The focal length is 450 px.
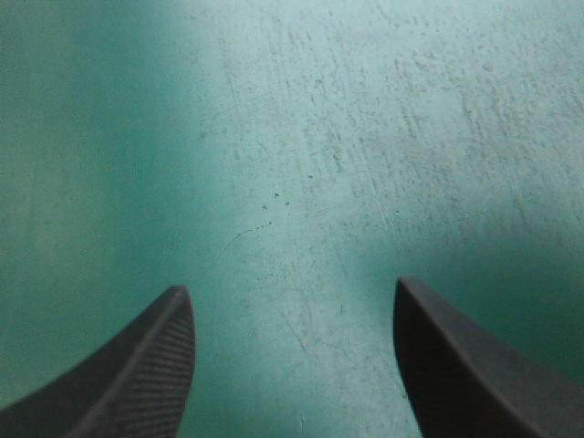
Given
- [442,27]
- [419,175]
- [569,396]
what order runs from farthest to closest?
[442,27], [419,175], [569,396]

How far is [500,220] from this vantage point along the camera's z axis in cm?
33.3

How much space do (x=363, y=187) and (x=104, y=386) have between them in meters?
0.28

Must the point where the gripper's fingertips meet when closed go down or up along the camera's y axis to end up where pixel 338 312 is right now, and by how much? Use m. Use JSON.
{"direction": "down", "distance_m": 0.045}

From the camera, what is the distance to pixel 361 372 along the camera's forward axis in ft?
0.92

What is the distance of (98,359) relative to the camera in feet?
0.27

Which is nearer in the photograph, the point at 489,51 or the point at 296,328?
the point at 296,328

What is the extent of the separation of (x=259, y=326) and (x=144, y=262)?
0.296 ft

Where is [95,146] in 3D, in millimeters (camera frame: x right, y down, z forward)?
(-149, -39, 351)

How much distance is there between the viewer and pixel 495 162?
1.166 ft

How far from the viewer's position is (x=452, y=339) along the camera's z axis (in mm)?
85

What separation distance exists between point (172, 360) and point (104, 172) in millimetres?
271

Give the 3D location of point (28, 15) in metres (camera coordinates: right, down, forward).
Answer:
(-0.237, -0.166, 0.415)

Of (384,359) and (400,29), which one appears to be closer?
(384,359)

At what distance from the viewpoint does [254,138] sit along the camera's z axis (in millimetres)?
360

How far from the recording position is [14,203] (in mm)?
327

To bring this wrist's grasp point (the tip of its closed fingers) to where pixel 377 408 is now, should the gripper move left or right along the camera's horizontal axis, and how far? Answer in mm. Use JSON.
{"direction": "right", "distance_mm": 52}

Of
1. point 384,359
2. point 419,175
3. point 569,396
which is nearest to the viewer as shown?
point 569,396

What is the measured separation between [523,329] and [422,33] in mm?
269

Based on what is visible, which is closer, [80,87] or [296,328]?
[296,328]

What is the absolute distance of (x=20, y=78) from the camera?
38.0 cm

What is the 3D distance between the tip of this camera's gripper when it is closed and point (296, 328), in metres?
0.18

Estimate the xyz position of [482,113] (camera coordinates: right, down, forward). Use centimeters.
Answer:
(16.1, -6.9, 37.8)

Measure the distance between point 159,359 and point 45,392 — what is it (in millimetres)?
23

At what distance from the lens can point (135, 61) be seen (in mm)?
393

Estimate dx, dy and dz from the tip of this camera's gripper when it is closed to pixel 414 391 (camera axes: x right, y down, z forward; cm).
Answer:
(2.7, 1.3, -1.5)

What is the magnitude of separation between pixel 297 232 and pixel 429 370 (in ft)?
0.75
